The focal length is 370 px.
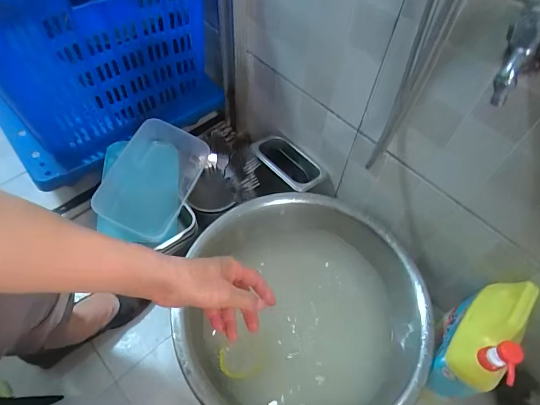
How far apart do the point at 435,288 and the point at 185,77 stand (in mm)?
728

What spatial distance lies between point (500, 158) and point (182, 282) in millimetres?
469

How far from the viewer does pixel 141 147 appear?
2.546 feet

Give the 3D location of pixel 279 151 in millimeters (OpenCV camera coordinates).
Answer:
(22, -121, 864)

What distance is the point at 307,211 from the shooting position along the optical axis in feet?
2.549

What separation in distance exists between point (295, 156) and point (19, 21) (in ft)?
1.829

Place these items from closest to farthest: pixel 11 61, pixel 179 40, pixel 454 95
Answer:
1. pixel 454 95
2. pixel 11 61
3. pixel 179 40

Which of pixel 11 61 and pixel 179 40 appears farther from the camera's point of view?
pixel 179 40

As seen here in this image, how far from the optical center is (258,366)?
26.59 inches

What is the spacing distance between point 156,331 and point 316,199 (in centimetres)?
42.9

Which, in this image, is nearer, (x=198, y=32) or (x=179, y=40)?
(x=179, y=40)

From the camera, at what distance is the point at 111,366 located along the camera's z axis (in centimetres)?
71.8

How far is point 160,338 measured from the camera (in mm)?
752

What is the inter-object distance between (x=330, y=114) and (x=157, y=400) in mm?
653

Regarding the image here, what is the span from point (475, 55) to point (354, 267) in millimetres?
441

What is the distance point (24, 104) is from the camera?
2.190ft

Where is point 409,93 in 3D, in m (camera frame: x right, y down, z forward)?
(0.219, -0.172, 0.575)

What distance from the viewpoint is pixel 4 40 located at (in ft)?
1.878

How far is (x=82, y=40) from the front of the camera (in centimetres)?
63.0

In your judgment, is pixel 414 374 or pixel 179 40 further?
pixel 179 40

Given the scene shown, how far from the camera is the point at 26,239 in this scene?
1.051ft

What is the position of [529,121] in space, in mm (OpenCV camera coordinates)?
(324, -102, 458)

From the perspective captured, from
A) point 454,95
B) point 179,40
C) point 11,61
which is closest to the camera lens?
point 454,95
